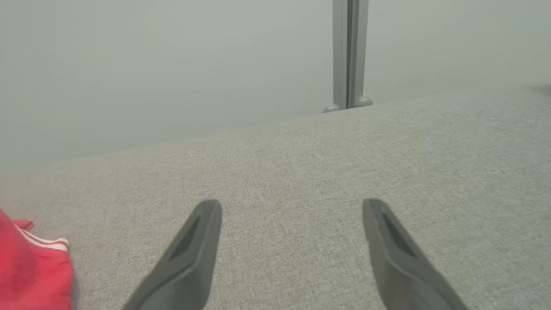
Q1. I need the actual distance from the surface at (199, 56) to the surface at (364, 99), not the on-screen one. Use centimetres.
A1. roughly 35.0 centimetres

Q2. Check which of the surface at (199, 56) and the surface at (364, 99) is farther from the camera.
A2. Probably the surface at (364, 99).

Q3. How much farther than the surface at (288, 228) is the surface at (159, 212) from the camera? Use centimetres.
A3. 3.7 centimetres.

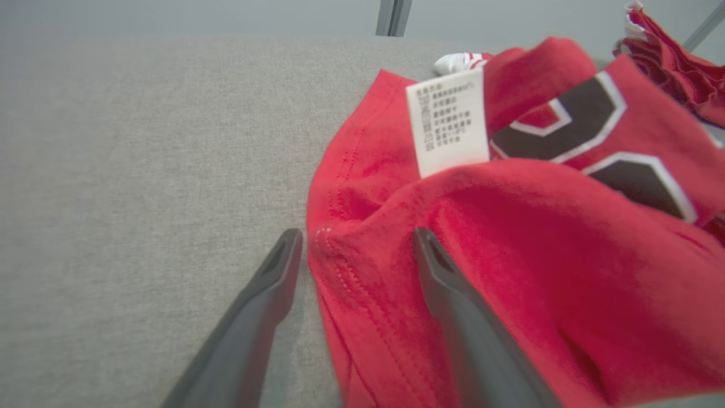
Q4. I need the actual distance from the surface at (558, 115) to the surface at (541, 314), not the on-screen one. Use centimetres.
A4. roughly 7.2 centimetres

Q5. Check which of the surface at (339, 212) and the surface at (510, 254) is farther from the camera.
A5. Probably the surface at (339, 212).

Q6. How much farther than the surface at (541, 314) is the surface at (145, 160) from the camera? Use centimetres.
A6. 3.9 centimetres.

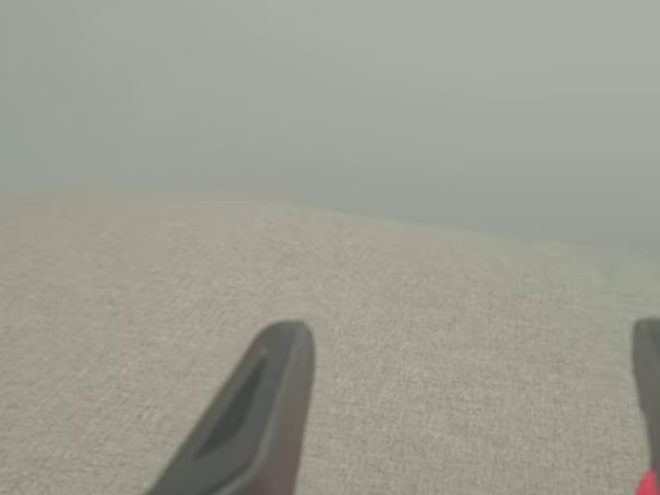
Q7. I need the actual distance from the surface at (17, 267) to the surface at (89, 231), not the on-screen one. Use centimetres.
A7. roughly 4.8 centimetres

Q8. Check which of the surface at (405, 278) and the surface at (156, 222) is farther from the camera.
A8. Probably the surface at (156, 222).

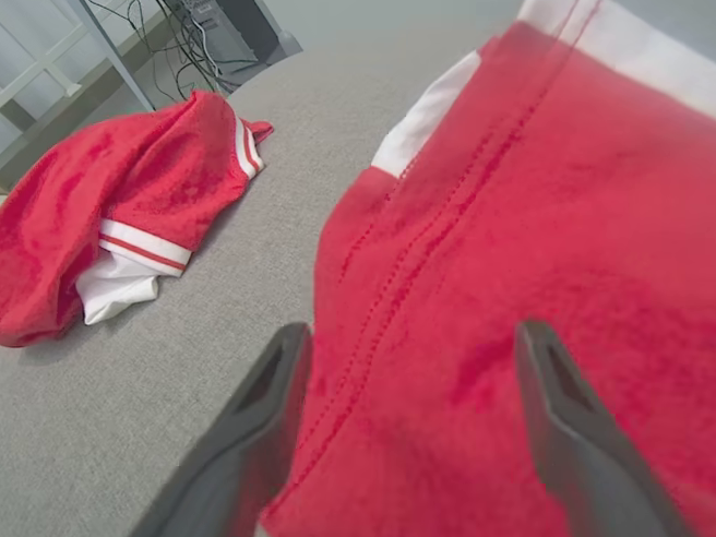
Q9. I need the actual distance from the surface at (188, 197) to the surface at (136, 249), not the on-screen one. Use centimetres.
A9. roughly 4.3 centimetres

